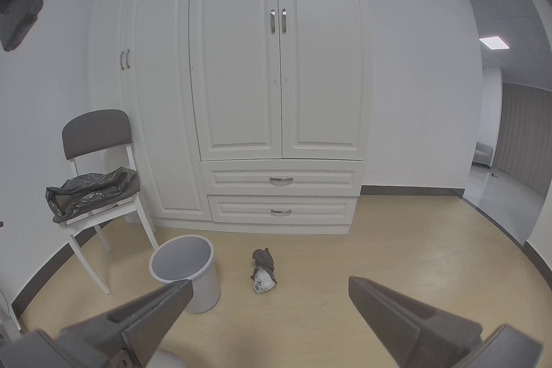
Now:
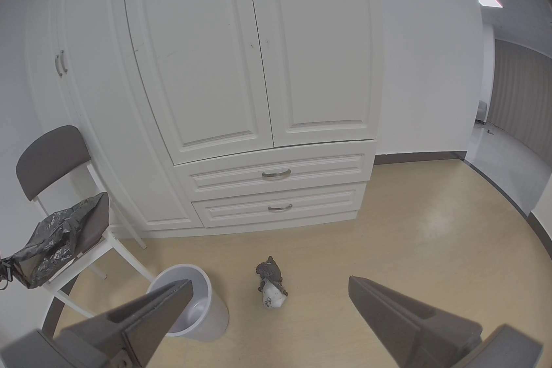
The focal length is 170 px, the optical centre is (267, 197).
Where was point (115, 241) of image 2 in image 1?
[139, 206]
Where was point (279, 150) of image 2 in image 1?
[285, 161]
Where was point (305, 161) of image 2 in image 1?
[306, 172]
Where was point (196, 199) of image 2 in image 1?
[212, 193]
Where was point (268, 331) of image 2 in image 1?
[254, 312]
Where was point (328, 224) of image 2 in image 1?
[322, 235]
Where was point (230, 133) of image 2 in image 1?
[250, 142]
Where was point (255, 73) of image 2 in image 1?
[275, 100]
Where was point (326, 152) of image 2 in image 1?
[322, 167]
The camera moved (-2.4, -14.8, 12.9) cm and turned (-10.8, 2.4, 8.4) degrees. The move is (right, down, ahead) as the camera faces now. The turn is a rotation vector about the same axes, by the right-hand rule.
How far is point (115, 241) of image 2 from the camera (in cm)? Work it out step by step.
Match in image 1: (139, 206)
Lens distortion: too large to triangulate
Estimated depth ≈ 44.3 cm
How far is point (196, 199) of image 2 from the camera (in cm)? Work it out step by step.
Match in image 1: (212, 193)
Lens distortion: small
Corrected for the turn = (212, 193) rotated by (10.8, -2.4, -8.4) degrees = (201, 169)
Disparity in y = 169 - 199 = -30 px
Pixels from centre = 169 - 197 = -28 px
Depth = (focal length · move down - pixels from centre · move ahead) / disparity = (170 · (-14.8) - (-28) · 12.9) / (-30) = (-2516 - (-361.2)) / (-30) = -2154.8 / (-30) = 71.8 cm
